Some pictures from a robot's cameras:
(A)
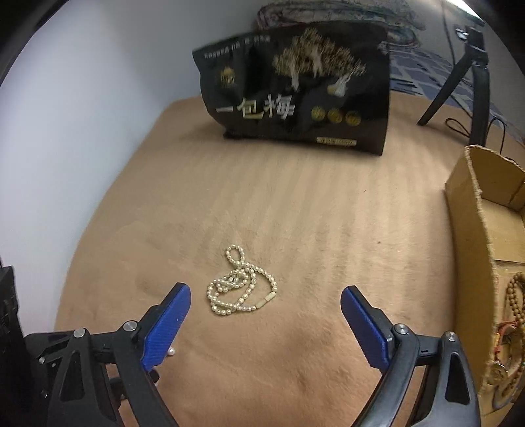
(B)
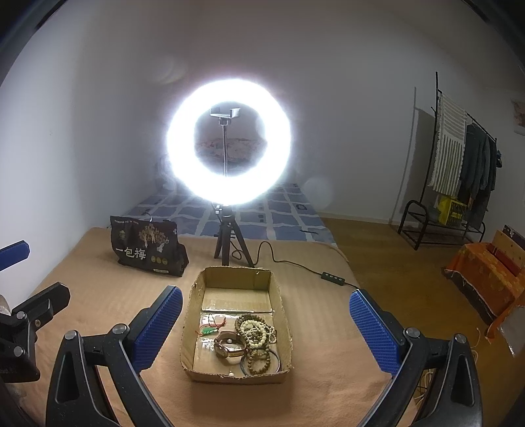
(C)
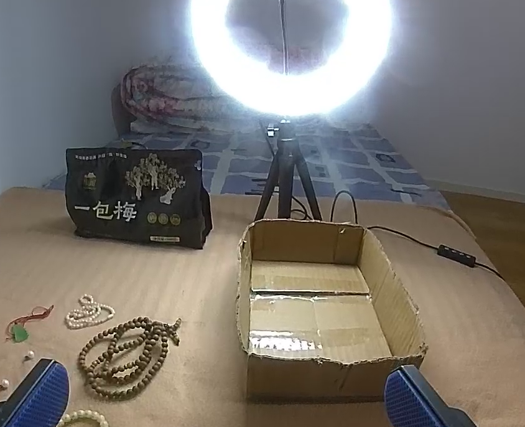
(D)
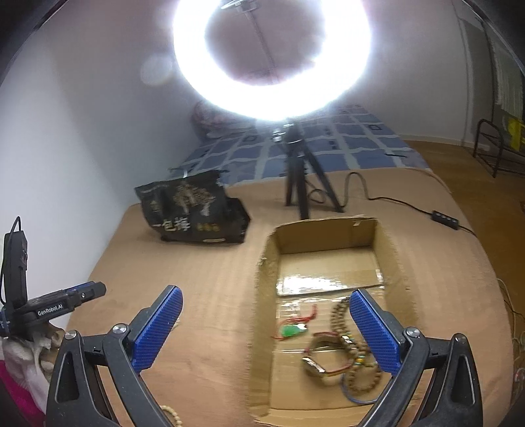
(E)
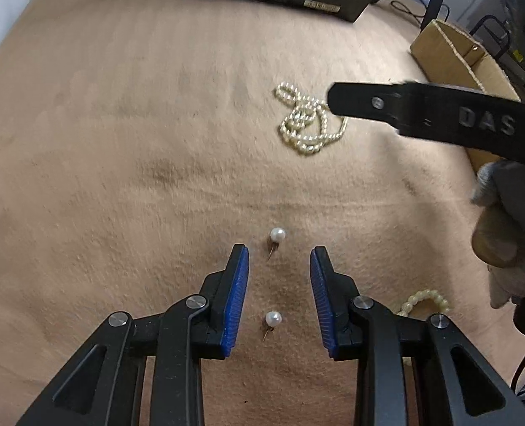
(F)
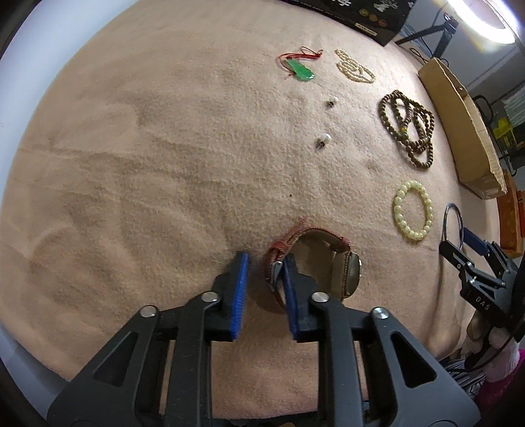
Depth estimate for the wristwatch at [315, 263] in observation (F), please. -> Around 5.0 inches
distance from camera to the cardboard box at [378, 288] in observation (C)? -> Around 17.9 inches
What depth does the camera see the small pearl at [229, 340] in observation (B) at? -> Around 13.2 inches
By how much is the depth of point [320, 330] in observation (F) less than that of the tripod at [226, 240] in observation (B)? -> 16.8 inches
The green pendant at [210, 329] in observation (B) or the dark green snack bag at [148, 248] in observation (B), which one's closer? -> The green pendant
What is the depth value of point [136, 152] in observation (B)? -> Around 34.9 inches
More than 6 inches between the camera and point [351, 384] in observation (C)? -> Yes
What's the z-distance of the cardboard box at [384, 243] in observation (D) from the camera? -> Around 9.8 inches
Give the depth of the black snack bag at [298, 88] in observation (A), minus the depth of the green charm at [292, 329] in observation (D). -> -2.2 inches
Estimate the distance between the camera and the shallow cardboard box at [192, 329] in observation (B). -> Around 12.8 inches
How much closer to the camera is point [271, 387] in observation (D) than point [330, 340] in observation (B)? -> 6.8 inches
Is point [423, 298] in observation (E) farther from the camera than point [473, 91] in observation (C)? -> No
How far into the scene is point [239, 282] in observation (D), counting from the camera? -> Around 12.6 inches
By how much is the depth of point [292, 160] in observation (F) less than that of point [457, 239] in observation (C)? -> 20.3 inches
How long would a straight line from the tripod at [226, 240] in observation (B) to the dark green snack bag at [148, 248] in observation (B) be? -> Around 8.7 inches
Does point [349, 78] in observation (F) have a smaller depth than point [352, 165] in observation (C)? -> Yes
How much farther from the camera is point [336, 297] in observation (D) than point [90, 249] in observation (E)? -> 5.0 inches
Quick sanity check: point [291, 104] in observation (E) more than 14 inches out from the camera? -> No
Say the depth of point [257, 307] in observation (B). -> Around 16.7 inches
